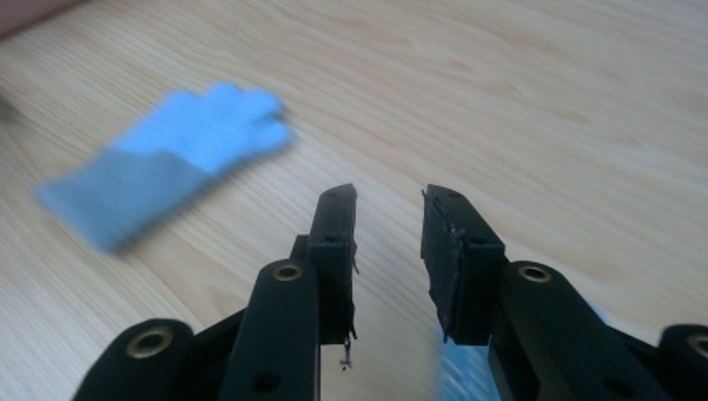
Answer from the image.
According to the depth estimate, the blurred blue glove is 8.0 inches from the camera.
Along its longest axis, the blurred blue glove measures 5.2 inches.
